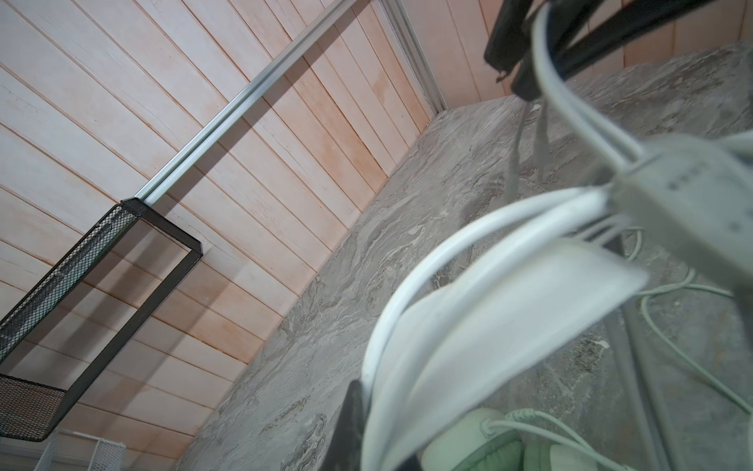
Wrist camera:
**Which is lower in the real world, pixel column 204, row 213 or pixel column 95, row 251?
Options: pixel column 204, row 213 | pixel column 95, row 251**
pixel column 204, row 213

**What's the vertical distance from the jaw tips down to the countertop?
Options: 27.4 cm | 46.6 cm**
27.4 cm

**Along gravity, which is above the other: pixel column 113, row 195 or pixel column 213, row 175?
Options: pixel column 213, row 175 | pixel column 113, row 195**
pixel column 113, row 195

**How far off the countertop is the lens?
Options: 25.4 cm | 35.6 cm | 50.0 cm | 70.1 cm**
35.6 cm

